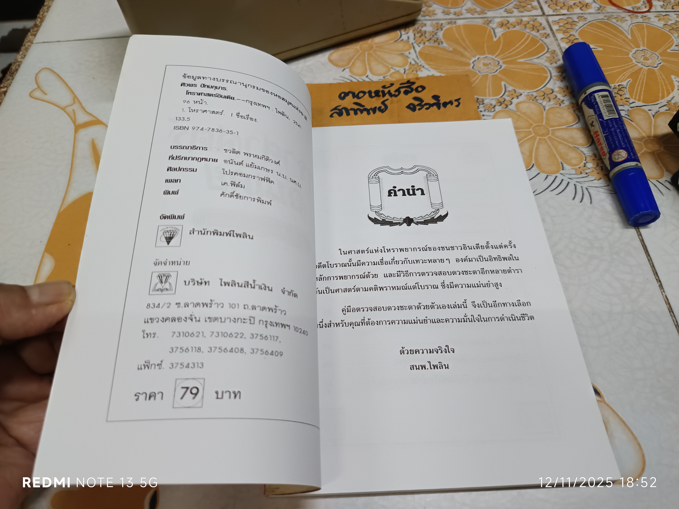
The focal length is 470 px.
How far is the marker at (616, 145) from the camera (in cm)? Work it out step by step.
Opposite edges: (573, 43), (647, 224)
True size across the line of sight ≈ 12.1 cm
Apparent size = √((647 - 573)² + (224 - 43)²) = 196 px
Depth = focal length · true size / apparent size = 470 · 12.1 / 196 = 29.0 cm
